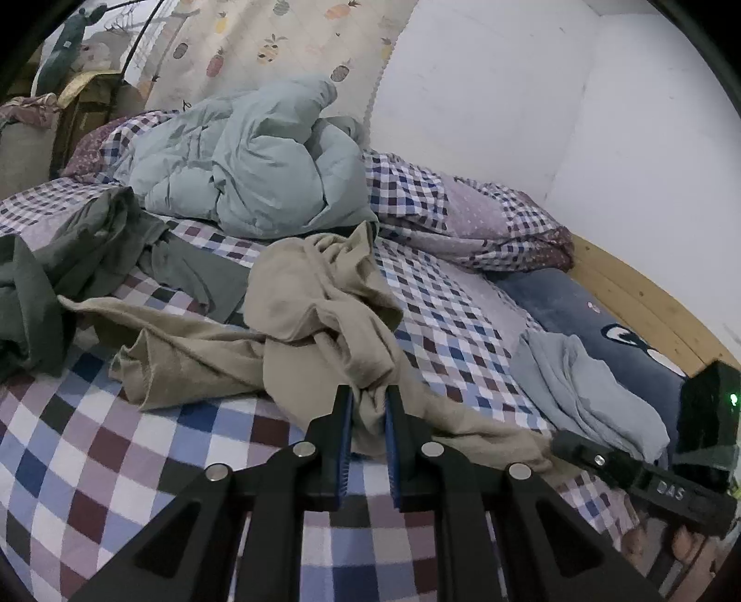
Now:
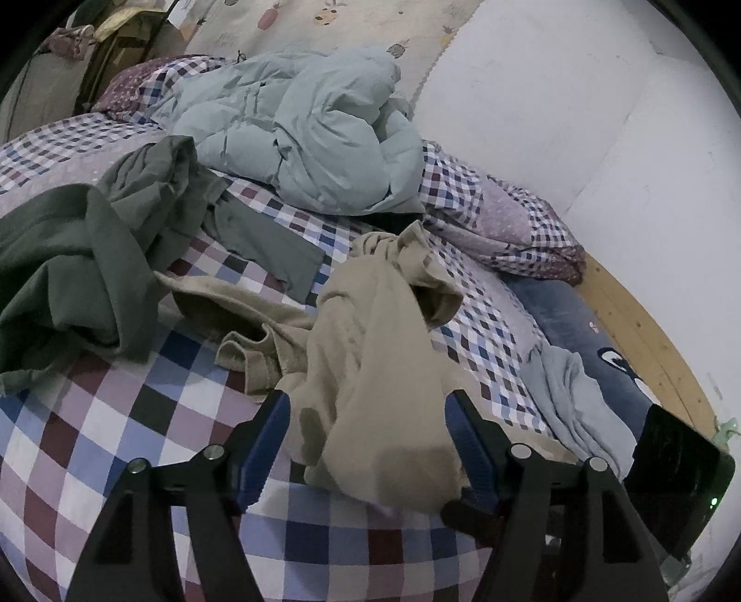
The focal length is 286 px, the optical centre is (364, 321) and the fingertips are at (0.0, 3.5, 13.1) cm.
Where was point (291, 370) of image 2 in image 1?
[161, 373]
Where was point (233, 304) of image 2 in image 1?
[123, 316]
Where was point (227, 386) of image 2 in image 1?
[118, 396]
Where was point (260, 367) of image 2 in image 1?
[136, 376]
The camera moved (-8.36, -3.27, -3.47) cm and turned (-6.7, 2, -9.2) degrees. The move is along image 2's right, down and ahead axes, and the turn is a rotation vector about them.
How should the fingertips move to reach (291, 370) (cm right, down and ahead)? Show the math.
Match in image 1: (161, 373)
Lens distortion: too large to triangulate
Estimated depth: about 16.6 cm
Right of the camera: about -4.4 cm
Down from the camera: about 2.9 cm
From the fingertips = (right, down, depth) - fingertips = (-4.4, 2.9, 16.6) - (0.0, 3.5, 13.1) = (-4.4, -0.6, 3.5) cm
If I closed now, would that point be between the fingertips? no
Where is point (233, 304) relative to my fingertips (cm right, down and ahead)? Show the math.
Match in image 1: (123, 316)
Lens distortion: too large to triangulate
Estimated depth: about 16.1 cm
Right of the camera: about -8.0 cm
Down from the camera: about -1.1 cm
From the fingertips = (right, down, depth) - fingertips = (-8.0, -1.1, 16.1) - (0.0, 3.5, 13.1) = (-8.0, -4.6, 3.0) cm
If I closed now, would that point be between the fingertips? no
